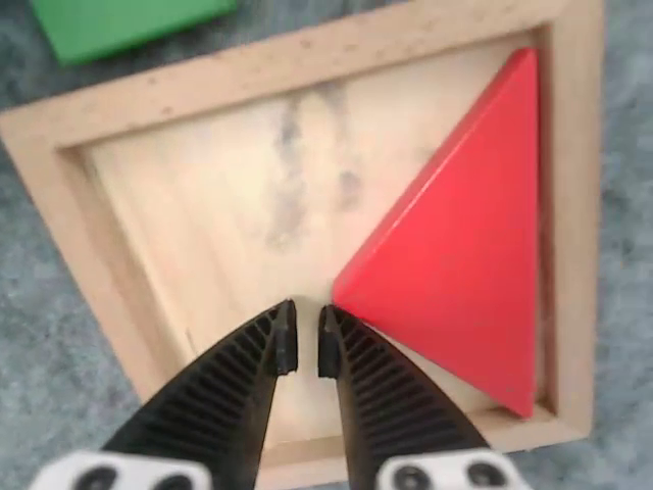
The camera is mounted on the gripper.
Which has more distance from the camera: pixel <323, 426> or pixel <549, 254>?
pixel <323, 426>
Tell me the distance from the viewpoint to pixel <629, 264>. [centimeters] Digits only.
12.8
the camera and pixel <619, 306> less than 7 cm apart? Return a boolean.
False
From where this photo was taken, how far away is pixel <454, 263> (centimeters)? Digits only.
12.7
